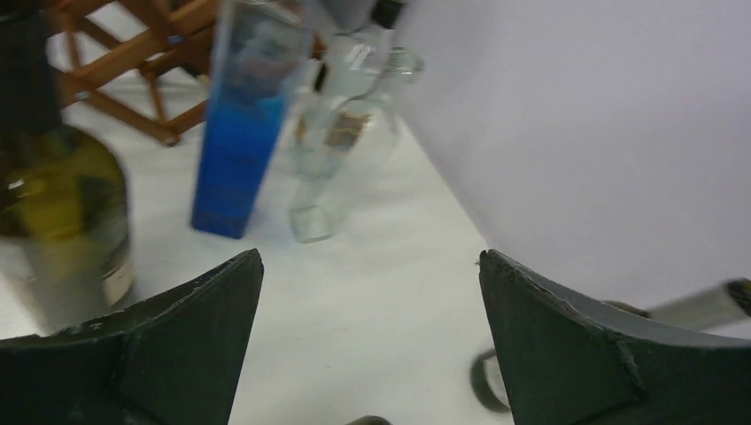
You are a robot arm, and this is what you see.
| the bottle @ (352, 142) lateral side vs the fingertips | Left. |
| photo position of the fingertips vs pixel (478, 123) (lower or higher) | Lower. |
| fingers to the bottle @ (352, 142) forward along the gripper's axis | 30 cm. |
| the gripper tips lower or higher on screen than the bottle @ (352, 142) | Lower. |
